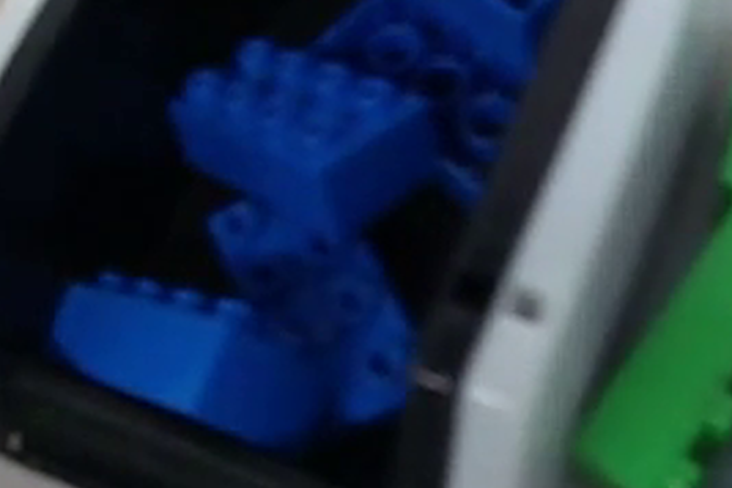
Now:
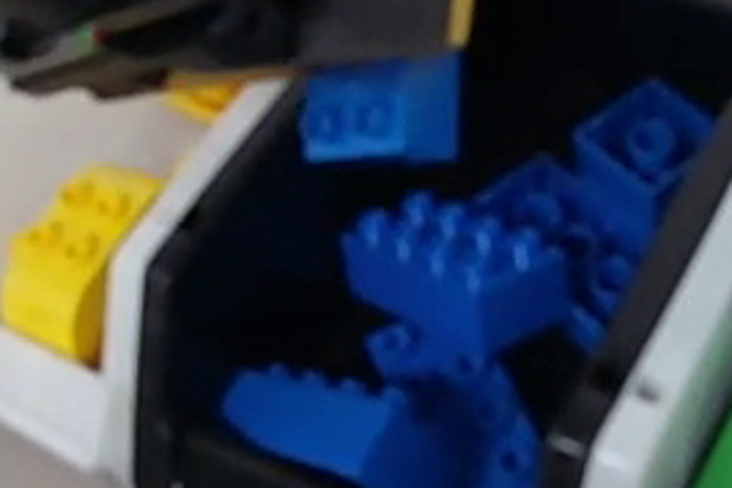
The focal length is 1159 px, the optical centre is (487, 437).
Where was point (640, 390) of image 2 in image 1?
[516, 305]
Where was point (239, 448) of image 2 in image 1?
[73, 384]
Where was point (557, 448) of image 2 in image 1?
[421, 379]
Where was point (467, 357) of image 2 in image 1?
[321, 238]
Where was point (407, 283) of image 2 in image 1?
[245, 156]
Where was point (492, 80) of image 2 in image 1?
out of view
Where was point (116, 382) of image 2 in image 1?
out of view
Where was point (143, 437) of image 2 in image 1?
out of view
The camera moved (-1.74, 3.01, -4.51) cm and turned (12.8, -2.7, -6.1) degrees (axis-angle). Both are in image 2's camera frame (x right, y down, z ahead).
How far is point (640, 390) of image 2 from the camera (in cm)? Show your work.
In image 1: (516, 305)
Lens distortion: small
Without the rotation = (516, 305) rotated by (-12.8, 2.7, 6.1) degrees = (571, 571)
Shift in y = 571 − 390 = 181 px
Pixels from centre = 571 − 437 = 134 px
Depth = (focal length × move down − pixels from centre × move ahead) ÷ shift = (1159 × 3.01 − 134 × (-4.51)) ÷ 181 = (3488.59 − (-604.34)) ÷ 181 = 4092.93 ÷ 181 = 22.6 cm
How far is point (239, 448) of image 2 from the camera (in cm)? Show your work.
In image 1: (73, 384)
Lens distortion: too large to triangulate
Depth ≈ 27.9 cm
